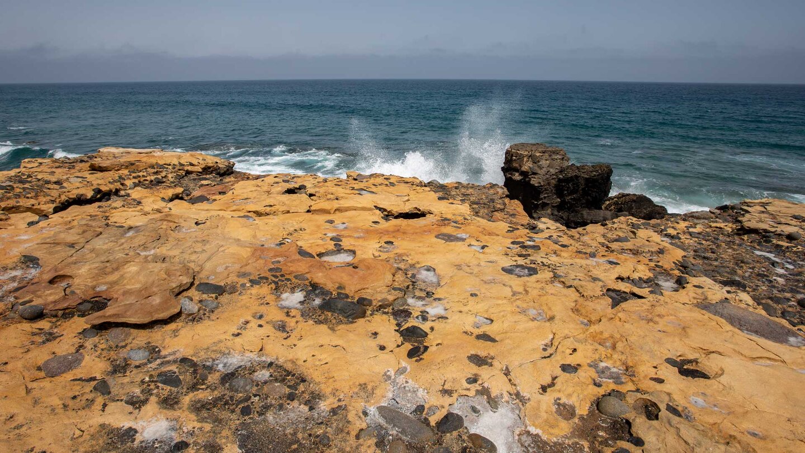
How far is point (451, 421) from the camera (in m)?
2.598
